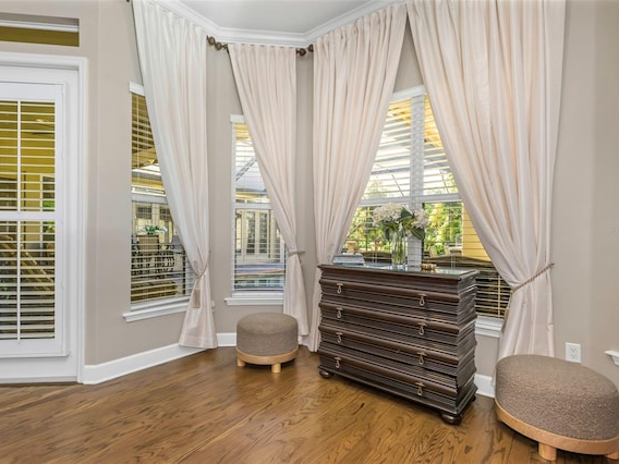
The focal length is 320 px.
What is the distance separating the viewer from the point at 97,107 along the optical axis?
8.57ft

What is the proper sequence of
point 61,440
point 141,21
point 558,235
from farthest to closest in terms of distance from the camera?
1. point 141,21
2. point 558,235
3. point 61,440

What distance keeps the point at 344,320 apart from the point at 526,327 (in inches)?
49.9

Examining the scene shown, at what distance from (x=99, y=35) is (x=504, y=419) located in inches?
158

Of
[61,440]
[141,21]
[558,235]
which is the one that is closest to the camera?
[61,440]

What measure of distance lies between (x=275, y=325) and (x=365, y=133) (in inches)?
75.5

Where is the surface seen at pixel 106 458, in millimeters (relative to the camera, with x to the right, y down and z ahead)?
(-1111, 1234, 1729)

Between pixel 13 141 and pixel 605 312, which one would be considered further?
pixel 13 141

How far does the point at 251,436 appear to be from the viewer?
194 centimetres

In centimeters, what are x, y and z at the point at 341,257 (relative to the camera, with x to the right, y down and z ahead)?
(29, 24, 300)

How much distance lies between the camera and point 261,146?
3.39m

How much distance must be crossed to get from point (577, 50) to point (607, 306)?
5.41 feet

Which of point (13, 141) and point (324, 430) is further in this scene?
point (13, 141)

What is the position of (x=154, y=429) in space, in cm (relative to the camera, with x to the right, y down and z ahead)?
(-97, 124, 199)

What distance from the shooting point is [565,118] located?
2.19 metres

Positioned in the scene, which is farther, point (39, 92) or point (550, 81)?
point (39, 92)

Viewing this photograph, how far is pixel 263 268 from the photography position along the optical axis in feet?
11.9

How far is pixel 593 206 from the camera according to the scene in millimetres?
2109

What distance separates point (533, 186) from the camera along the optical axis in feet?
7.37

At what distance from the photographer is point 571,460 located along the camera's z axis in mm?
1789

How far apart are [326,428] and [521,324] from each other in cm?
150

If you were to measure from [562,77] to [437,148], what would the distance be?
2.90 feet

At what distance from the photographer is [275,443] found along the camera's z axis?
187 centimetres
